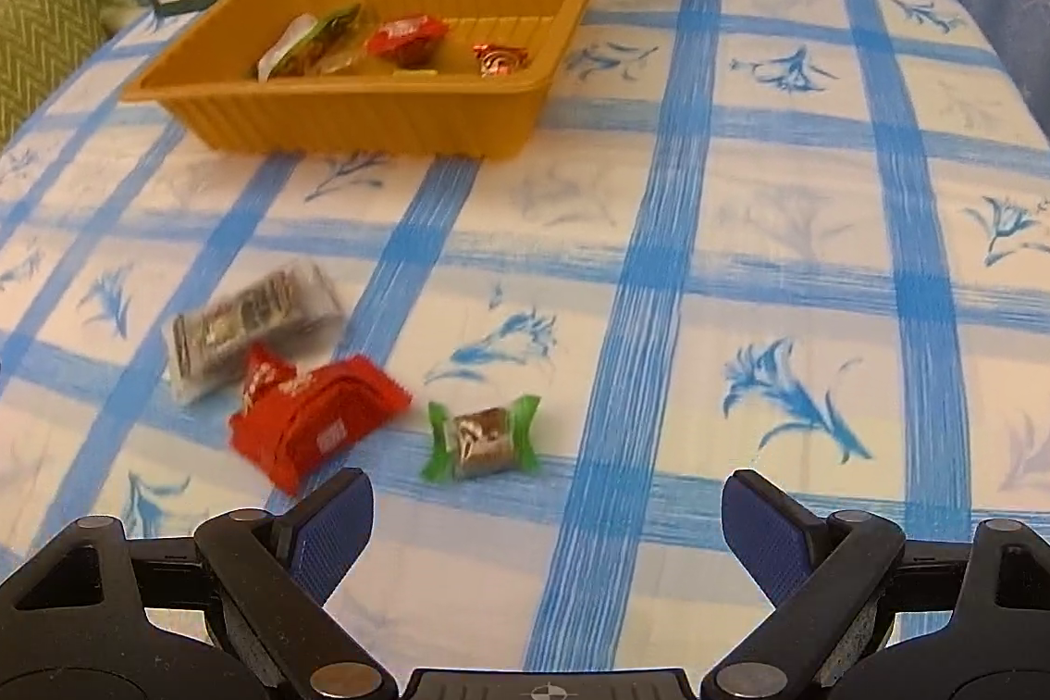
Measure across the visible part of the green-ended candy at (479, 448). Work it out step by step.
Physical size ≈ 2.4 cm
Opposite edges: (477, 412), (482, 476)
Size in pixels = √((482 - 477)² + (476 - 412)²) = 64 px
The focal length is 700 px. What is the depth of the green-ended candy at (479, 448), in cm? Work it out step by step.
Distance from the camera = focal length × physical size / size in pixels = 700 × 2.4 / 64 = 26.2 cm
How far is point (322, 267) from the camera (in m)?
0.330
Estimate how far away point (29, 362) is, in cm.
31.7
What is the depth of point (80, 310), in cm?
33.7
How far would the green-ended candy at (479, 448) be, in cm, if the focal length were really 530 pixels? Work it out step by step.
Distance from the camera = focal length × physical size / size in pixels = 530 × 2.4 / 64 = 19.9 cm
